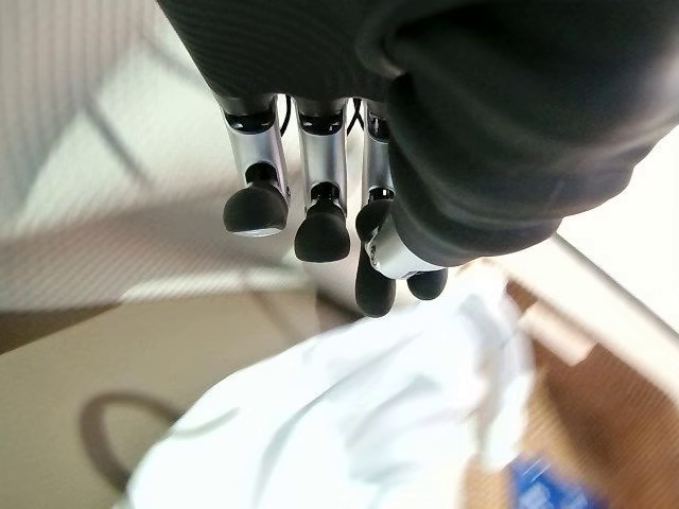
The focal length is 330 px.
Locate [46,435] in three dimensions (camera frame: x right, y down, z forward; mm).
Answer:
(-103, 54, 110)

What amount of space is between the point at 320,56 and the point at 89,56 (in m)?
0.09

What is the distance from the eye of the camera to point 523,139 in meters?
0.04

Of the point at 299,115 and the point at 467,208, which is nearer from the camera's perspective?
the point at 467,208

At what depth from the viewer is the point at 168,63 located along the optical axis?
11.1cm

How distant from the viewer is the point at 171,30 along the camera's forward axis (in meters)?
0.11

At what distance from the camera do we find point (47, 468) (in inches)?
4.21

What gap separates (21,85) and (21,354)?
8.6cm

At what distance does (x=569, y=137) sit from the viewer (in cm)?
4.3

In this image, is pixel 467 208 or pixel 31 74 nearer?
pixel 467 208

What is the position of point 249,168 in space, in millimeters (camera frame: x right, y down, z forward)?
(-39, -41, 126)

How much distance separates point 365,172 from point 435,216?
0.08m

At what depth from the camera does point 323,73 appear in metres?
0.07

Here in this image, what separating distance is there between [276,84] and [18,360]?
4.94 inches

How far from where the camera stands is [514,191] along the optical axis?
0.05m

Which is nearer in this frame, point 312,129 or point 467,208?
point 467,208

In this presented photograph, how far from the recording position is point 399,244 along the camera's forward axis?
0.278 feet

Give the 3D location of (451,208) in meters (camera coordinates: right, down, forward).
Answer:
(0.019, -0.012, 0.061)

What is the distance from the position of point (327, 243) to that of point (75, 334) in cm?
10.0

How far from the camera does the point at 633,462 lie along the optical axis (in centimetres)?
37.7

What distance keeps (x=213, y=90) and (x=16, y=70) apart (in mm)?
60
